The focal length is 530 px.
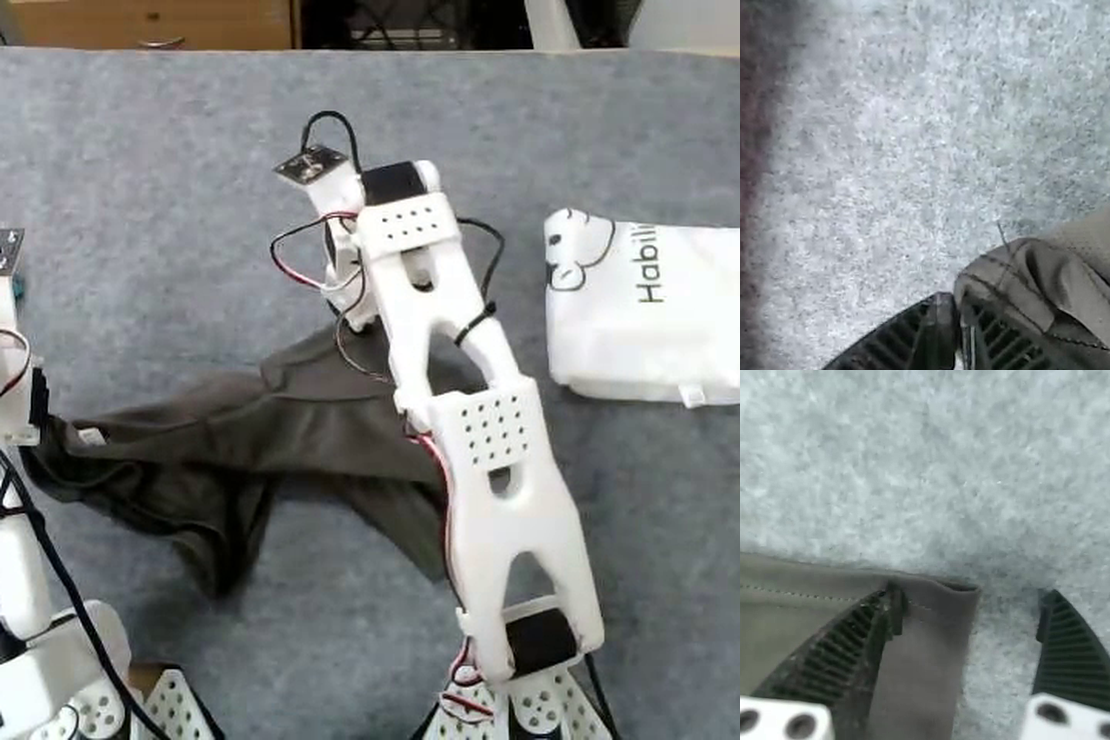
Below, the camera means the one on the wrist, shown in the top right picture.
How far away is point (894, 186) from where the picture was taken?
16.1 centimetres

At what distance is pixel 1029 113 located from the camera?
0.150 metres

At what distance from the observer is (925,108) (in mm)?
154

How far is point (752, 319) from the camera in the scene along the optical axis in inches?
7.00

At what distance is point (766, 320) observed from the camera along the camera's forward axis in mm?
177

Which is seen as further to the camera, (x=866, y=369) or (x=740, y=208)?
(x=740, y=208)

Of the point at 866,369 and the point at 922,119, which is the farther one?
the point at 922,119

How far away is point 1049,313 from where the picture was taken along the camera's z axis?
0.481 feet

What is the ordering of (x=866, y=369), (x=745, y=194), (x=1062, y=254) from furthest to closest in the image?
1. (x=745, y=194)
2. (x=1062, y=254)
3. (x=866, y=369)

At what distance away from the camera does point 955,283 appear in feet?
0.515

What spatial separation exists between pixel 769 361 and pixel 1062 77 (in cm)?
13.0

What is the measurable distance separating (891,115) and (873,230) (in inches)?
1.38

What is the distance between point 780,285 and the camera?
173 millimetres

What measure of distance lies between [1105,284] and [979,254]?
0.039 meters

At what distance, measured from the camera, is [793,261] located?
171mm

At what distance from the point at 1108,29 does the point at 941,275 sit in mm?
85

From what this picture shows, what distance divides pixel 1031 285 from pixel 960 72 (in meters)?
0.062

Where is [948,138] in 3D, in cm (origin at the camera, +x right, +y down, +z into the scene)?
(0.7, -1.3, 15.5)

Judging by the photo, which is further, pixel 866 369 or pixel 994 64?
pixel 994 64

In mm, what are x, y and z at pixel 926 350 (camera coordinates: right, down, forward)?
(0, 36, 116)

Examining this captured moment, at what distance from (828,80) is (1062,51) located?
6.5cm

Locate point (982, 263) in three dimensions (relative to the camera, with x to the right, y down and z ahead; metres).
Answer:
(0.017, 0.023, 0.154)

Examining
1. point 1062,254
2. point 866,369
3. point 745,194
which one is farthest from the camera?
point 745,194
